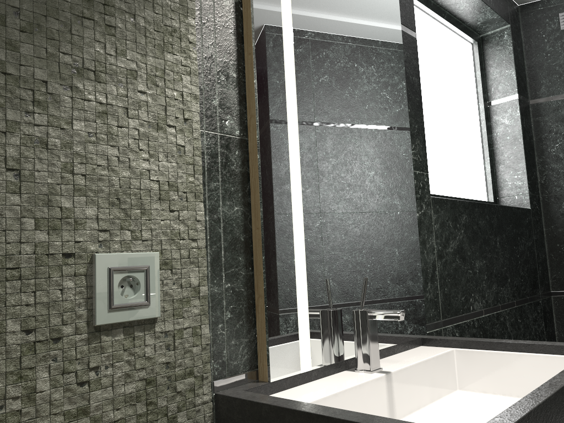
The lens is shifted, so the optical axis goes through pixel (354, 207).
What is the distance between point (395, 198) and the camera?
1.57 metres

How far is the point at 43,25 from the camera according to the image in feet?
2.84

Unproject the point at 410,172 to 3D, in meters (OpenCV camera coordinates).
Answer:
(0.20, -0.12, 1.66)

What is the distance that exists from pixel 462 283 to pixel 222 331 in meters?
1.14

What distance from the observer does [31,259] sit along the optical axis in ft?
2.64

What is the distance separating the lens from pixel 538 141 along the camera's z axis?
282cm

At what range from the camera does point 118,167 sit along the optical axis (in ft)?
3.07

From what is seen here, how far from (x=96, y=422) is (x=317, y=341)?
0.52m

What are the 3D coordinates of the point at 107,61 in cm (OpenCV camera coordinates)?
(-48, -29, 95)

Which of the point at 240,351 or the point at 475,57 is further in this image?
the point at 475,57

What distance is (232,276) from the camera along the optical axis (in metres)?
1.11

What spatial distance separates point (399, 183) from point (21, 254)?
1.08 metres

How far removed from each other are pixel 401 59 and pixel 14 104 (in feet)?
3.99

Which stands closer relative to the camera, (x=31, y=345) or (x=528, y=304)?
(x=31, y=345)

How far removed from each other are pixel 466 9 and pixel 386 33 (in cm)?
113

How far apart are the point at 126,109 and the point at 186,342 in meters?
0.49

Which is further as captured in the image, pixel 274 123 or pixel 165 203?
pixel 274 123

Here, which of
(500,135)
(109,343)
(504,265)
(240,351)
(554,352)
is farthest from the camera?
(500,135)

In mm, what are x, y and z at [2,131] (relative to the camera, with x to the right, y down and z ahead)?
(-580, -126, 794)

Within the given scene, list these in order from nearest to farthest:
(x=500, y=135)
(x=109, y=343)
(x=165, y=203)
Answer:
(x=109, y=343), (x=165, y=203), (x=500, y=135)

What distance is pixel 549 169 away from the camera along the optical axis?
279 centimetres

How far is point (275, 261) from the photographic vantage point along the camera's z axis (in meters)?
1.15

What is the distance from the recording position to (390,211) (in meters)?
1.54
